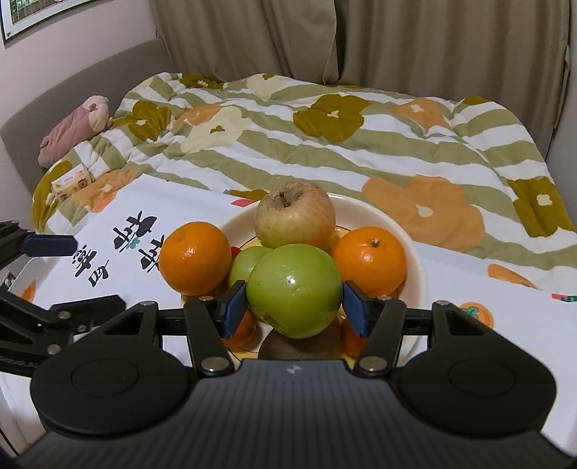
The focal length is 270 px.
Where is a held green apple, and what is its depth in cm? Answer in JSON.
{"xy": [294, 290], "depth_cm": 11.8}
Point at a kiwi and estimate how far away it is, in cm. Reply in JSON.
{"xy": [299, 348], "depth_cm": 15.9}
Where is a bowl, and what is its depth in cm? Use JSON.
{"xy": [414, 260], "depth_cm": 20.3}
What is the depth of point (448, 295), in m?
0.211
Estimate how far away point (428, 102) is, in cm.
87.2
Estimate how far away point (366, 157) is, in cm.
66.9
